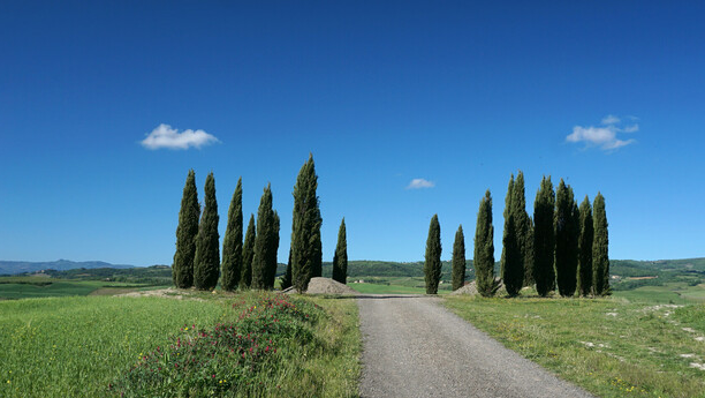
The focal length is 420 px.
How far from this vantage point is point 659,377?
8138mm

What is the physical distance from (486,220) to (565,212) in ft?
22.2

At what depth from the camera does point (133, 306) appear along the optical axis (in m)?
21.2

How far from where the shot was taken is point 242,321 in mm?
12381

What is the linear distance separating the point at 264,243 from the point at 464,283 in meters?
23.3

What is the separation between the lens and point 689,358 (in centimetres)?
1056

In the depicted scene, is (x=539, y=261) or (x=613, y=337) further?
(x=539, y=261)

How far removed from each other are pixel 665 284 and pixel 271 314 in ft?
284

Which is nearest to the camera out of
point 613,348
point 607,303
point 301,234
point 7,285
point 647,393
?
point 647,393

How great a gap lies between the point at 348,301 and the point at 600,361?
1901cm

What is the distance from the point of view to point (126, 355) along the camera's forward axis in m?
9.09

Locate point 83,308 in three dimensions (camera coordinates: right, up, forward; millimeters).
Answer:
(-13033, -5386, 20804)

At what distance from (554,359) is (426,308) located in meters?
12.5

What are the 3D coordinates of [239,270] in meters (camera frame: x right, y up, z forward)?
(-10.61, -6.84, 39.88)

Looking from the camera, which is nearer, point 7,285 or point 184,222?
point 184,222

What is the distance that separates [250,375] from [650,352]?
10724mm

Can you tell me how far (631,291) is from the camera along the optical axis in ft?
190

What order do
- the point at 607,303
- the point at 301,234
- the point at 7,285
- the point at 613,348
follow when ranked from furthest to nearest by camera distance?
the point at 7,285 > the point at 301,234 > the point at 607,303 > the point at 613,348

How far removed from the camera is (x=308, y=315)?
16496mm

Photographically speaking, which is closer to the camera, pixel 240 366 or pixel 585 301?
pixel 240 366

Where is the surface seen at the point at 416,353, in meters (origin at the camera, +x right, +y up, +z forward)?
(1.72, -4.16, 11.08)

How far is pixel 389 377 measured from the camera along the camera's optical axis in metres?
8.67

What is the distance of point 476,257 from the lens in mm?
37524
